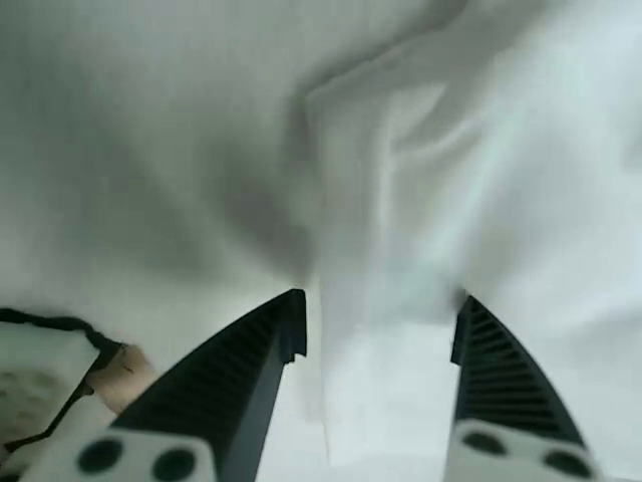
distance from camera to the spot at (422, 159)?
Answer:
About 0.110 m.
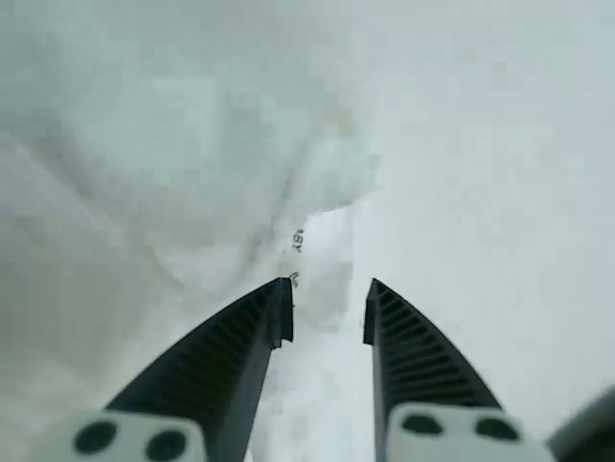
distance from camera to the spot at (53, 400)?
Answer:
About 0.175 m.
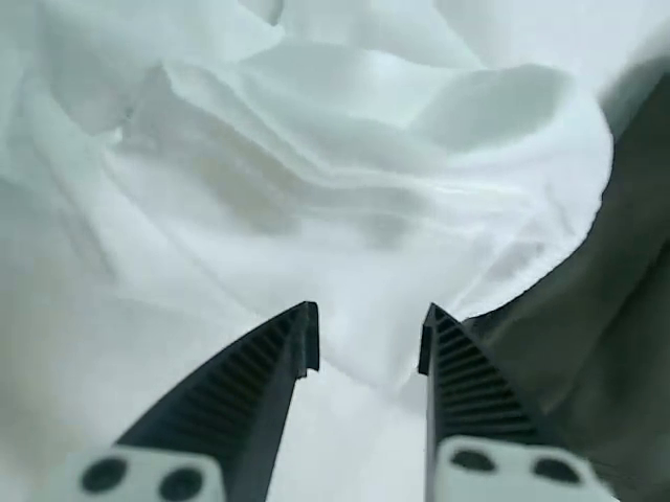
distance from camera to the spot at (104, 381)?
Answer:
About 0.209 m.
